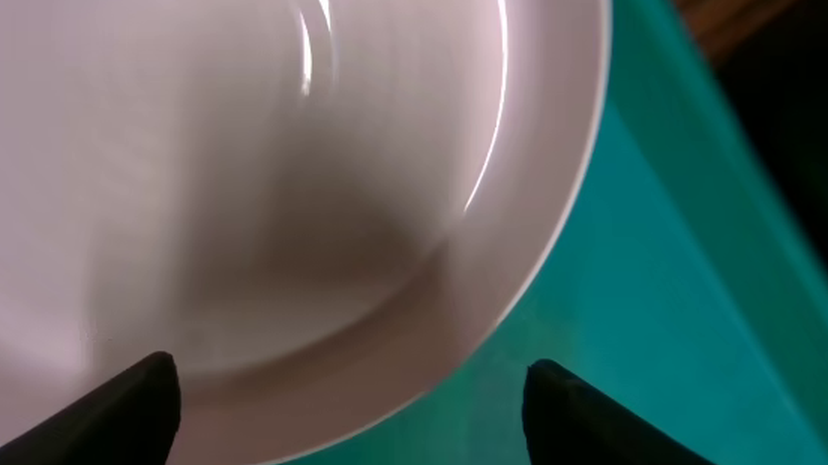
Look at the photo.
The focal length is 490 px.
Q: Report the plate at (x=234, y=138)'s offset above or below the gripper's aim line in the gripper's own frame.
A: 3.5 centimeters up
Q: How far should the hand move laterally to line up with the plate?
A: 2.8 centimeters left
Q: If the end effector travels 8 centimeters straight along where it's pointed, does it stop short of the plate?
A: No
